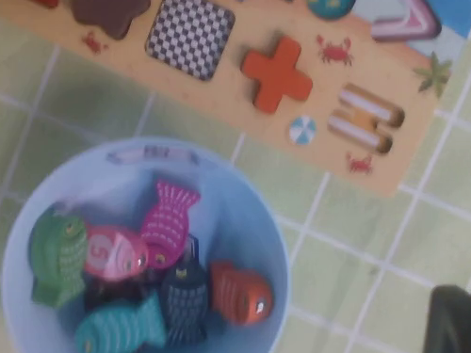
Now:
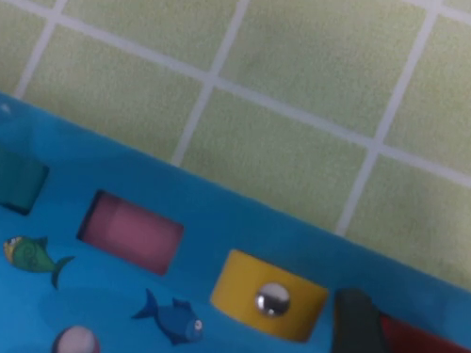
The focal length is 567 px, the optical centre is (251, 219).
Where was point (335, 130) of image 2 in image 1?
out of view
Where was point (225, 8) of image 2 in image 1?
out of view
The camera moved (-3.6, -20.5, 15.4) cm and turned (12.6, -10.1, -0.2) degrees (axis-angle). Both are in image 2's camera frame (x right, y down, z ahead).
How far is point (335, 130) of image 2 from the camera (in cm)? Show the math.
Match in image 1: out of view, so can't triangulate
Depth by eye ≈ 16.1 cm
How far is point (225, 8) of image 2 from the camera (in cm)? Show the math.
Match in image 1: out of view, so can't triangulate
Depth by eye ≈ 16.7 cm
